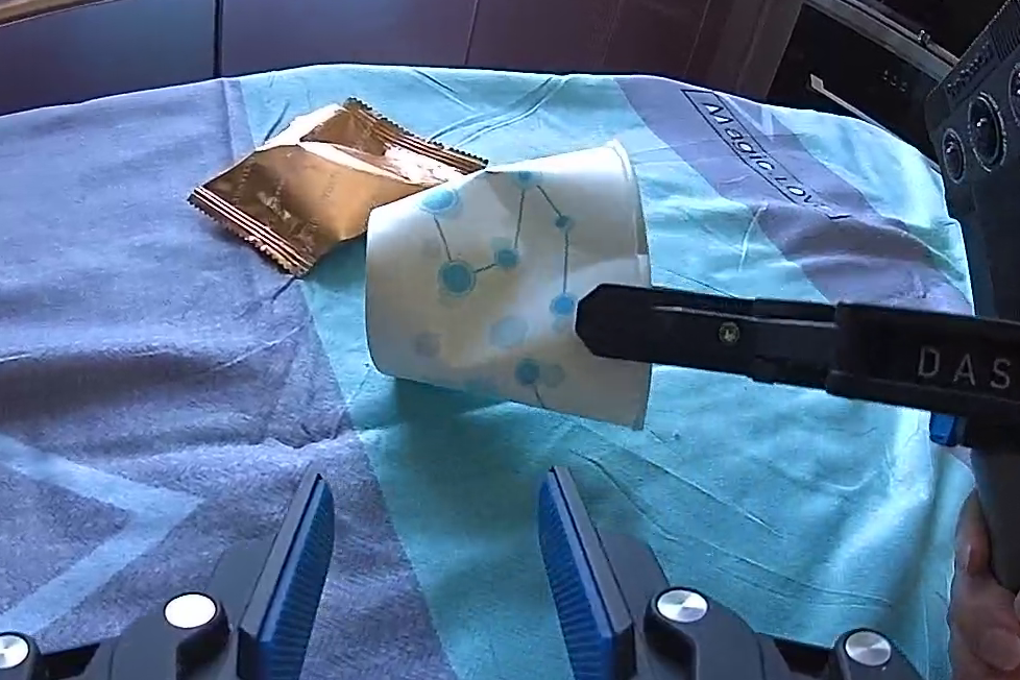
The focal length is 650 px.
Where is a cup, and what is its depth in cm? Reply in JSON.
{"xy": [501, 276], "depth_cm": 17.2}
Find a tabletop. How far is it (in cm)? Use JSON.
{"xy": [34, 295], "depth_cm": 19.7}
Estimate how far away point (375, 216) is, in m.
0.183
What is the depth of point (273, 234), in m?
0.239
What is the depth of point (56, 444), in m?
0.161
